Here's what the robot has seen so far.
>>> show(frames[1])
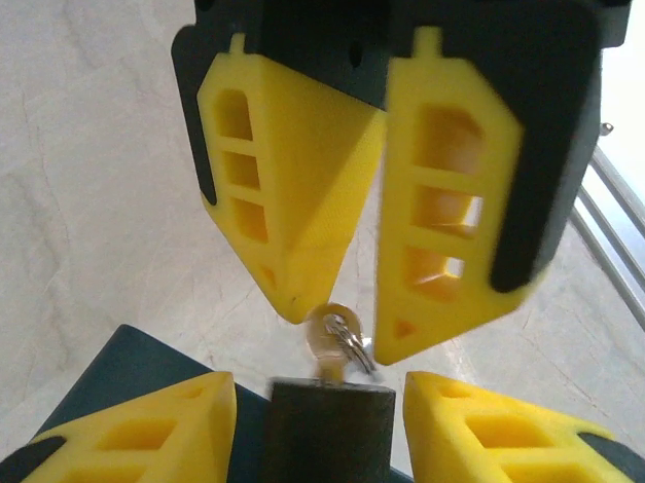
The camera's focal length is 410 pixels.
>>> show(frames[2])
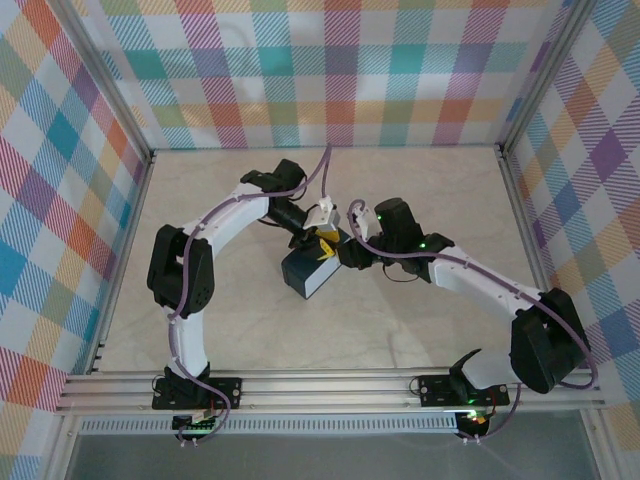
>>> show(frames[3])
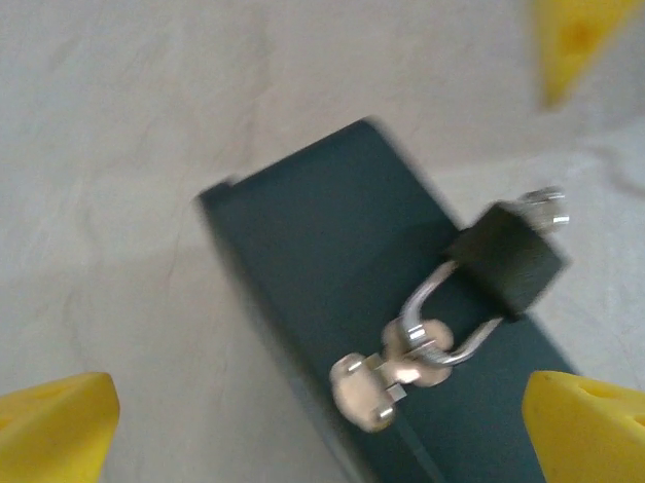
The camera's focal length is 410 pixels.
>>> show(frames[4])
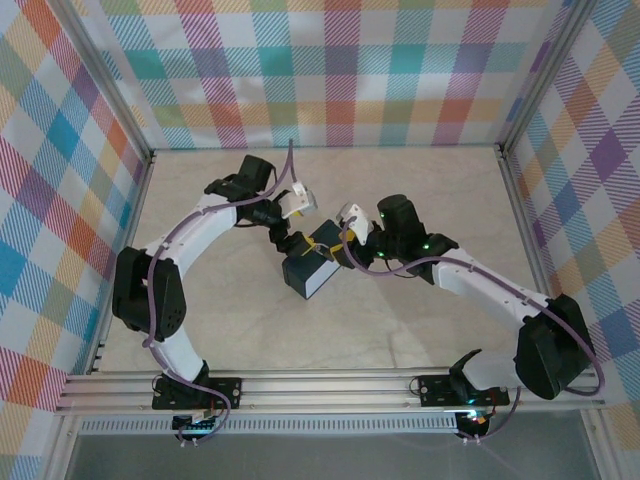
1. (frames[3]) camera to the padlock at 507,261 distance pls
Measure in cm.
roughly 12.8 centimeters
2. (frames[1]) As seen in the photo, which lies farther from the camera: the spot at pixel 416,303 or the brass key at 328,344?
the brass key at 328,344
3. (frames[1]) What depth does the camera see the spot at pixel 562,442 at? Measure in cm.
roughly 6.1 centimeters
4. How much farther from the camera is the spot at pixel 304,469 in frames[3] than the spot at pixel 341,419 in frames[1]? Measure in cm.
13.3 centimeters
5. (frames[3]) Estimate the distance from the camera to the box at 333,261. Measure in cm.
roughly 13.5 centimeters
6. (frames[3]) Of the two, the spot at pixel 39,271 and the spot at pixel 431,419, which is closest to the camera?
the spot at pixel 431,419
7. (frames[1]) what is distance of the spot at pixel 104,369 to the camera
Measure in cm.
roughly 11.4 centimeters
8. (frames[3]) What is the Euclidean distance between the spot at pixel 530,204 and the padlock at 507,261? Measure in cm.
roughly 2.7 centimeters
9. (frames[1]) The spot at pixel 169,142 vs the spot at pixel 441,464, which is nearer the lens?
the spot at pixel 441,464
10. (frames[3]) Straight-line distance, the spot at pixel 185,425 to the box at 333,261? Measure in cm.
roughly 15.7 centimeters
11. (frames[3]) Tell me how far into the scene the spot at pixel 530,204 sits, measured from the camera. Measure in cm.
roughly 14.1 centimeters
